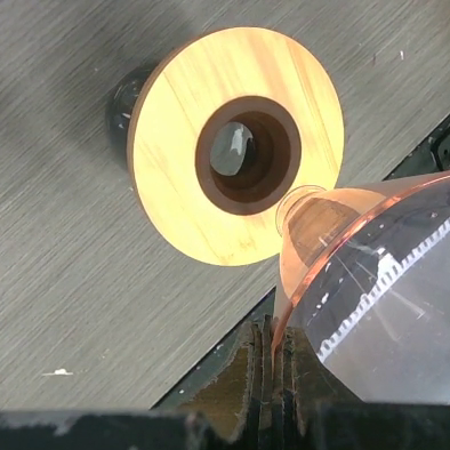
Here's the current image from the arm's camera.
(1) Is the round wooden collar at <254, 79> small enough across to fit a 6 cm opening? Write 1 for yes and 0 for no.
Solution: 0
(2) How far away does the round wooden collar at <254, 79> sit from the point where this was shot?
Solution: 0.214 m.
